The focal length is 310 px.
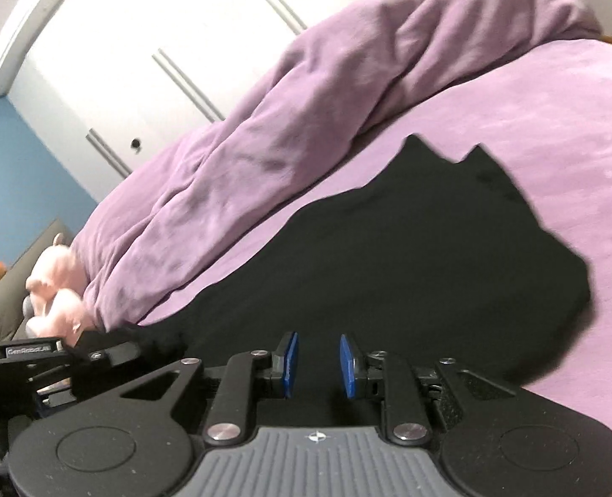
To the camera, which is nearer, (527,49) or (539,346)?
(539,346)

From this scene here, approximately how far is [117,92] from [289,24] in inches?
49.37

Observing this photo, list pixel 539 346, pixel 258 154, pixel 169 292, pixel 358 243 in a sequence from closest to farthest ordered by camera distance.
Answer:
pixel 539 346
pixel 358 243
pixel 258 154
pixel 169 292

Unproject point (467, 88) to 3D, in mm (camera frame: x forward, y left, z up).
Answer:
(340, -213, 218)

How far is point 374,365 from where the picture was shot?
0.311 feet

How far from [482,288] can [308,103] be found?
1.174 ft

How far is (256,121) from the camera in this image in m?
0.463

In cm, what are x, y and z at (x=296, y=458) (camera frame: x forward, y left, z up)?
(4.7, 0.2, -3.8)

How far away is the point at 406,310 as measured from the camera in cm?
17.4

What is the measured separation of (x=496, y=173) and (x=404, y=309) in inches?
4.95

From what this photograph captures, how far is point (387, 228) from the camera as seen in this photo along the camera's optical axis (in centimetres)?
24.2

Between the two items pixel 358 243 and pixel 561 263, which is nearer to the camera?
pixel 561 263

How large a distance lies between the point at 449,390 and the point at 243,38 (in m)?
2.146

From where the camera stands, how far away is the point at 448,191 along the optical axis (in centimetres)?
22.0

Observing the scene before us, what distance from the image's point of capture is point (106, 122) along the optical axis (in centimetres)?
181.8

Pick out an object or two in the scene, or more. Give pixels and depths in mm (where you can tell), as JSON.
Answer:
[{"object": "rumpled purple duvet", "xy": [313, 106], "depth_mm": 410}, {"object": "purple bed", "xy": [587, 119]}, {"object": "pink plush toy", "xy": [56, 292], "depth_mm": 646}, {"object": "black garment", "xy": [418, 250], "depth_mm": 203}]

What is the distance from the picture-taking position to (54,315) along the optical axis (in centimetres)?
56.2

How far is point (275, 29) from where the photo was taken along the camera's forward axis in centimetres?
163.4
